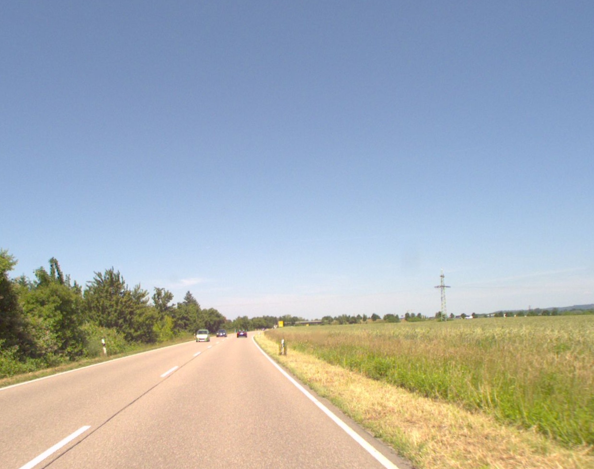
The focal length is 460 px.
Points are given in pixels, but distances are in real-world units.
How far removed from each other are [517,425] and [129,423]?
5849 mm

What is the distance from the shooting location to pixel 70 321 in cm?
2611

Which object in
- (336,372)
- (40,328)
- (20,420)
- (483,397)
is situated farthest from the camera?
(40,328)

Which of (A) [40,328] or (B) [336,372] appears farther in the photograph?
(A) [40,328]

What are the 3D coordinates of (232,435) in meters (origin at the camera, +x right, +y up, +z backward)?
(-0.90, -2.77, -6.12)

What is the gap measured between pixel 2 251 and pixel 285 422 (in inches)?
649

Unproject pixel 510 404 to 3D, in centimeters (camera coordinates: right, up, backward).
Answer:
(326, -263, -746)

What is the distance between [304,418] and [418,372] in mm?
4230

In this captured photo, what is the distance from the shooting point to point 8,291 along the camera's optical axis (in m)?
19.1

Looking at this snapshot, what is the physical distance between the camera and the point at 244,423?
6990 mm

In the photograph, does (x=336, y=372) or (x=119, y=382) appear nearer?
(x=119, y=382)

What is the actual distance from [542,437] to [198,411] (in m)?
5.31

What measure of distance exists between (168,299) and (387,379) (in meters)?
63.3

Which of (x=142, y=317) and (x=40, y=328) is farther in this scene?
(x=142, y=317)

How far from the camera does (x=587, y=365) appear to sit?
7.58 meters

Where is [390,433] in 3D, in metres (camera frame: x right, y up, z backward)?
(1.28, -2.70, -6.30)

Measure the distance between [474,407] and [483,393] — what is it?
286 mm

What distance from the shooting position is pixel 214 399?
958 cm

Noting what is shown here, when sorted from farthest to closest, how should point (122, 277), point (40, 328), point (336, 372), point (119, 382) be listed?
point (122, 277)
point (40, 328)
point (336, 372)
point (119, 382)

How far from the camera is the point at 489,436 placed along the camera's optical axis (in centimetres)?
632

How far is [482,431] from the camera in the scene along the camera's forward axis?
255 inches

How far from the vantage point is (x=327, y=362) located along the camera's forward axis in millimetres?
19876

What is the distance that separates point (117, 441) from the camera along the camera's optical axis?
5.67 meters
